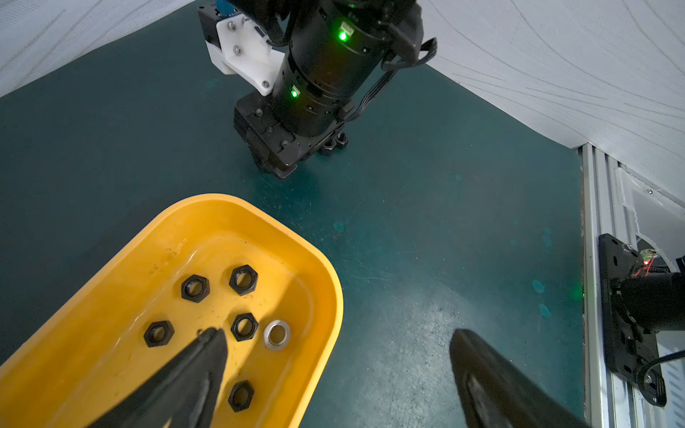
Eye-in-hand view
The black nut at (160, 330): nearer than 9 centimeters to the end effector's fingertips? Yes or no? No
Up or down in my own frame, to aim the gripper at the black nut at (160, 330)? Down
